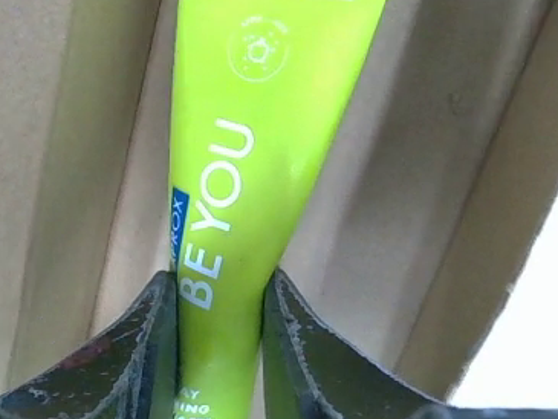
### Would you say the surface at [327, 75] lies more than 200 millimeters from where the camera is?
No

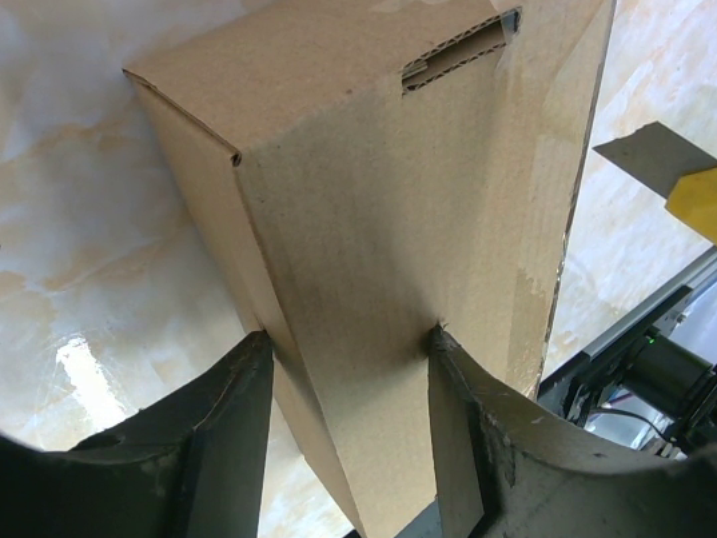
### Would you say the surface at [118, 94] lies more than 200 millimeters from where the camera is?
No

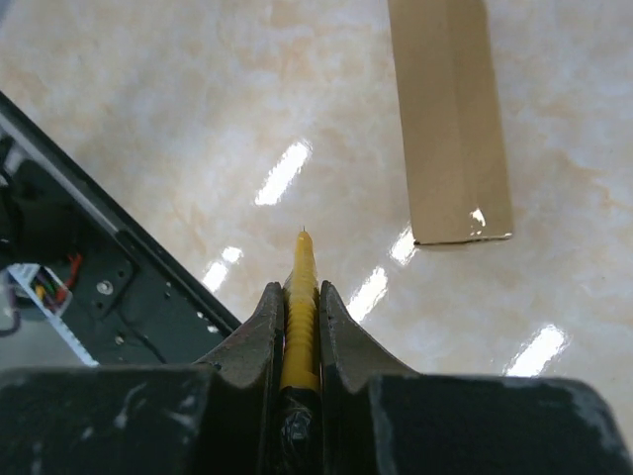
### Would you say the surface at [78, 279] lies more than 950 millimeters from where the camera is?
No

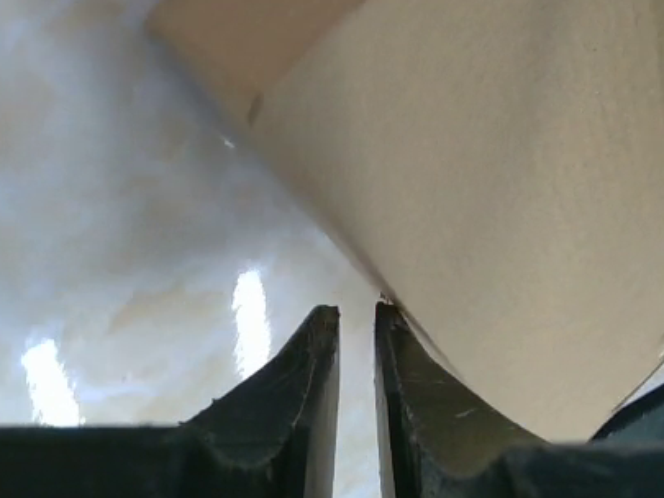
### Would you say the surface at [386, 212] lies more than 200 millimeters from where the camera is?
No

